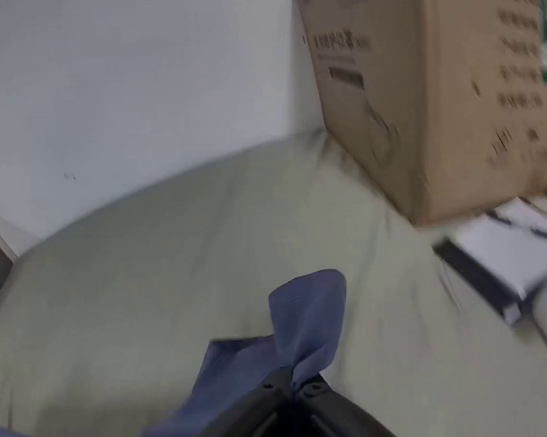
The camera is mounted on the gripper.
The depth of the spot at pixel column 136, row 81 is 72.8 cm.
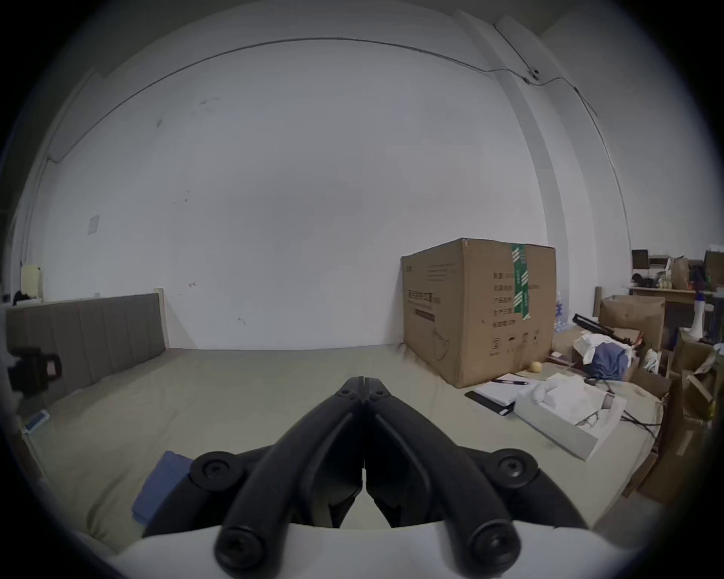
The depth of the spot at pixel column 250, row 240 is 107.1 cm.
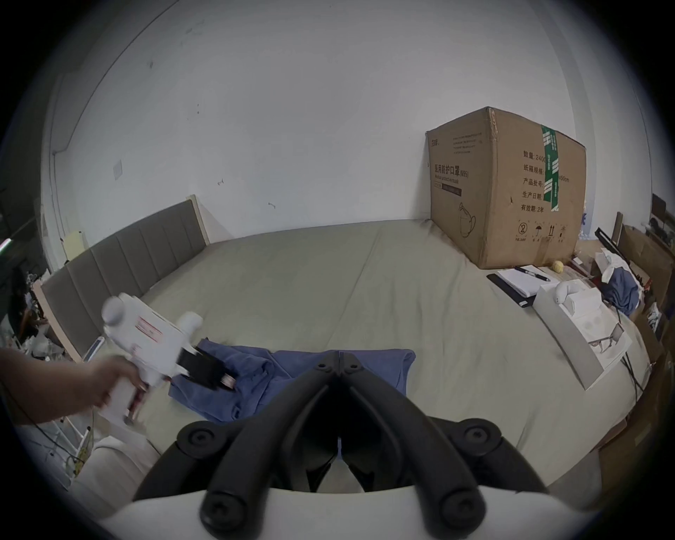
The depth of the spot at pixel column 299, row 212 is 113.0 cm.
